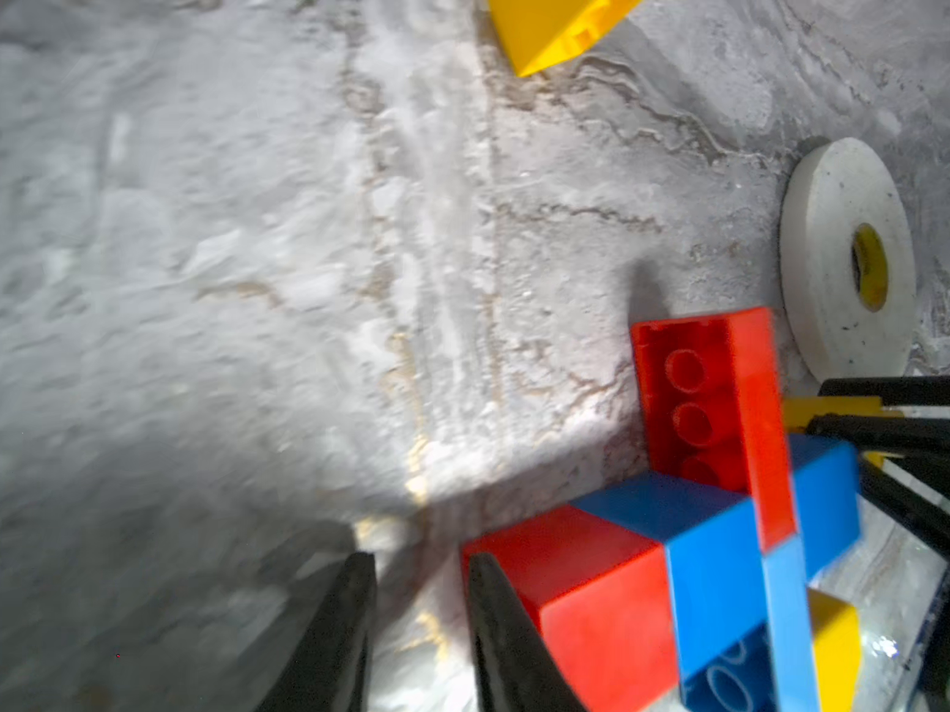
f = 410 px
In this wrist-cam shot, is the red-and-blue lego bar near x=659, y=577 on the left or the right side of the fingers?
From what I can see, right.
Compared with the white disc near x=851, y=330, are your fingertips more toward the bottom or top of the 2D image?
The fingertips are nearer the bottom of the 2D image than the white disc near x=851, y=330.
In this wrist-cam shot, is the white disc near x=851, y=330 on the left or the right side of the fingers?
From what I can see, right.
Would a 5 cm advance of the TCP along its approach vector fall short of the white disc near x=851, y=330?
Yes.
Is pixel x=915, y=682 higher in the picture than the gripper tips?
No.
